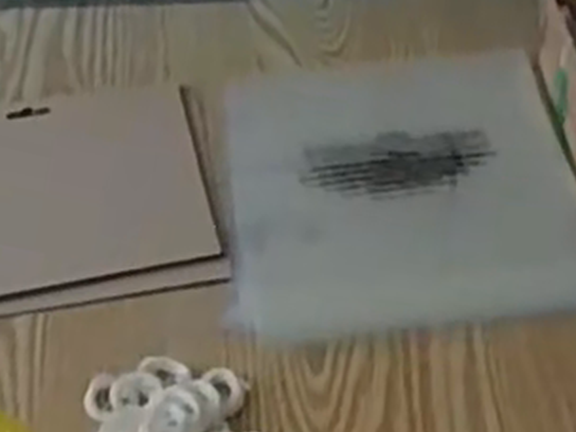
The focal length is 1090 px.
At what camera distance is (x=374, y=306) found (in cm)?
59.6

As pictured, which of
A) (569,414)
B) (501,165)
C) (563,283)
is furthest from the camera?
(501,165)

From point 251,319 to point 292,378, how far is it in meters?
0.046

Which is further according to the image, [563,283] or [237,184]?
[237,184]

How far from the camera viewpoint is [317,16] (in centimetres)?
80.5

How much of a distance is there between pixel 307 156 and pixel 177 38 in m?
0.165

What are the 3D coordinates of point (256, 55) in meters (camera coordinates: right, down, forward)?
(-0.022, -0.113, 0.773)

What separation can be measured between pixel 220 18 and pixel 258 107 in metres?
0.117

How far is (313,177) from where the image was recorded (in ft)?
2.197

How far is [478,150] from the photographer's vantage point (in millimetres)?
679

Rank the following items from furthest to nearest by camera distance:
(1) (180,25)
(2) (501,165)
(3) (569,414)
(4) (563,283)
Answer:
(1) (180,25) → (2) (501,165) → (4) (563,283) → (3) (569,414)

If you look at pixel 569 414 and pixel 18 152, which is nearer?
pixel 569 414

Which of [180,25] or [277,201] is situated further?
[180,25]

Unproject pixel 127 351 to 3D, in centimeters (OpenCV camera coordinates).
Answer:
(-8.4, 7.1, 58.4)

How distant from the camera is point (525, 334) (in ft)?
1.892

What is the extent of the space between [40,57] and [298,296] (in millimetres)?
292

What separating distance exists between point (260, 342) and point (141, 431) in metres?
0.093

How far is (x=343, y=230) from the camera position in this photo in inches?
24.99

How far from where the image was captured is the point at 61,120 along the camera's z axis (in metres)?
0.721

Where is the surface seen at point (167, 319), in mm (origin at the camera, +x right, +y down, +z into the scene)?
(-65, 56, 599)

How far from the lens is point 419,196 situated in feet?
2.135

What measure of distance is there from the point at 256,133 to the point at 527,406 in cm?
25.9

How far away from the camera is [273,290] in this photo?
2.000 feet
